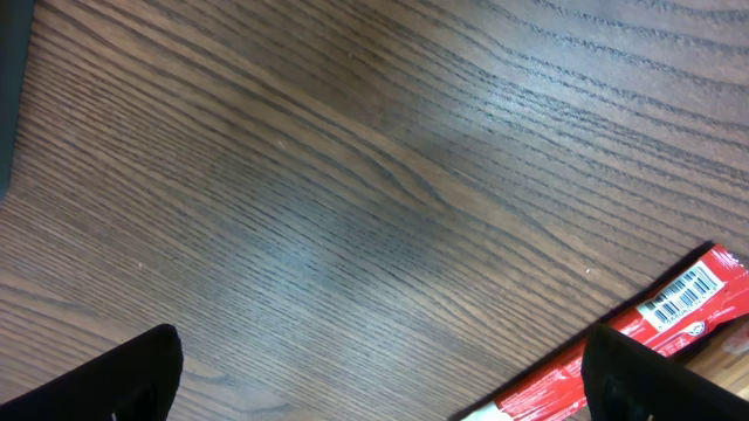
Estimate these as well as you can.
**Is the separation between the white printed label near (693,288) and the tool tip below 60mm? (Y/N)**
N

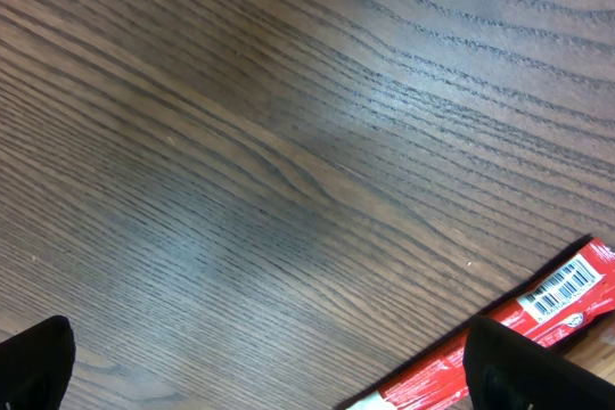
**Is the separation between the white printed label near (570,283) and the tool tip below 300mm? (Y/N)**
Y

